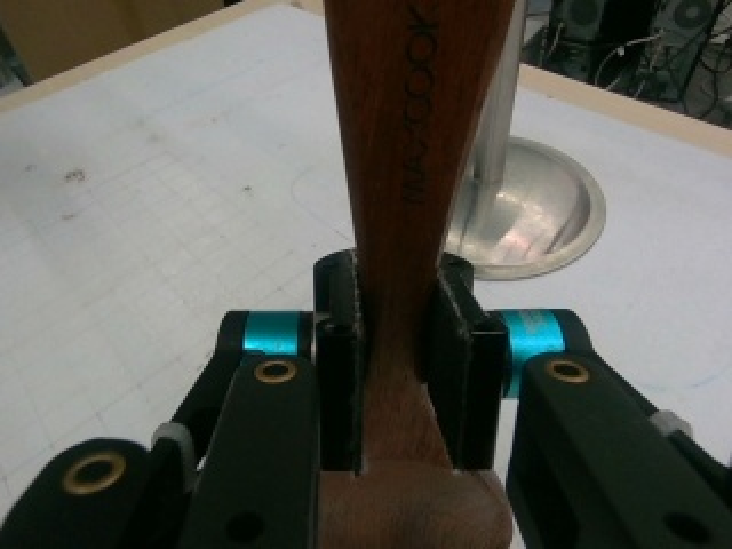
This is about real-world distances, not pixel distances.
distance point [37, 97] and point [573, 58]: 59.2 inches.
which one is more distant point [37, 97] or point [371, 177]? Point [37, 97].
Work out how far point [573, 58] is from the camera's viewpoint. 61.3 inches.
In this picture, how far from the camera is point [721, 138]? 14.8 inches.
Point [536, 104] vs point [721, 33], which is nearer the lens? Point [536, 104].
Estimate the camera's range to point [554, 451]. 2.4 inches.
